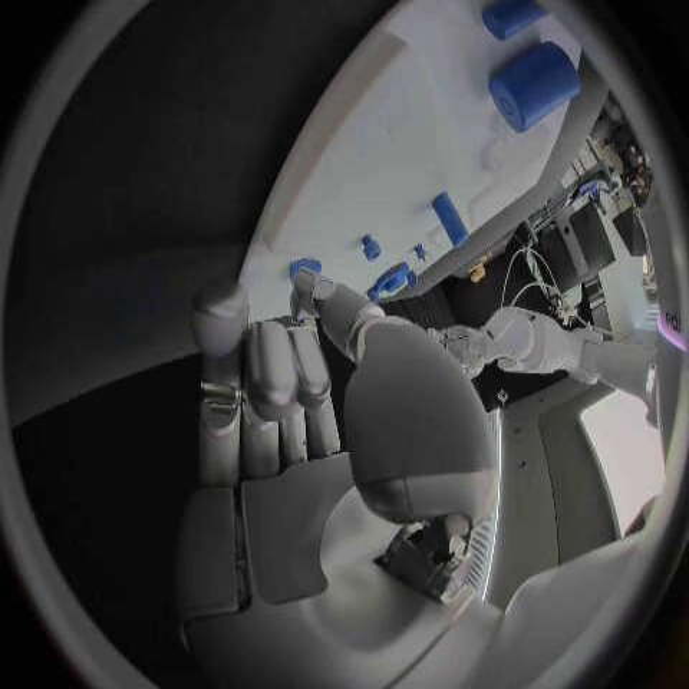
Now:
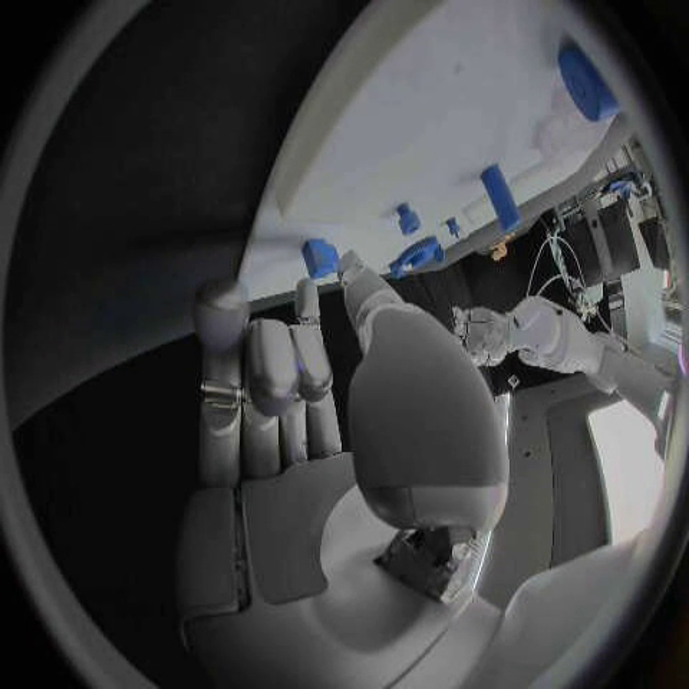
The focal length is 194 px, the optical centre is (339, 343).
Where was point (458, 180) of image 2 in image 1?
[413, 210]
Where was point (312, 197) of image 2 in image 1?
[293, 234]
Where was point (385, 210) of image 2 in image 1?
[351, 241]
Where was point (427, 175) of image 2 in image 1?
[383, 211]
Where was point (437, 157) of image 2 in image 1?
[388, 196]
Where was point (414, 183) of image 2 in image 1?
[373, 218]
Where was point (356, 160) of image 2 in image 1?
[323, 206]
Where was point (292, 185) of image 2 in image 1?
[278, 226]
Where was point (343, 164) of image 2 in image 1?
[314, 210]
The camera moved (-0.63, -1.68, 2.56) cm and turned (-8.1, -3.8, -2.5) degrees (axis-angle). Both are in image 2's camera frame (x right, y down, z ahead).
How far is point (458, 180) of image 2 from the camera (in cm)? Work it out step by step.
Match in image 1: (413, 210)
Lens distortion: too large to triangulate
Depth by eye: about 10.4 cm
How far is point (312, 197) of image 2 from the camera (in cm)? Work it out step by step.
Match in image 1: (293, 234)
Lens distortion: too large to triangulate
Depth by eye: about 7.6 cm
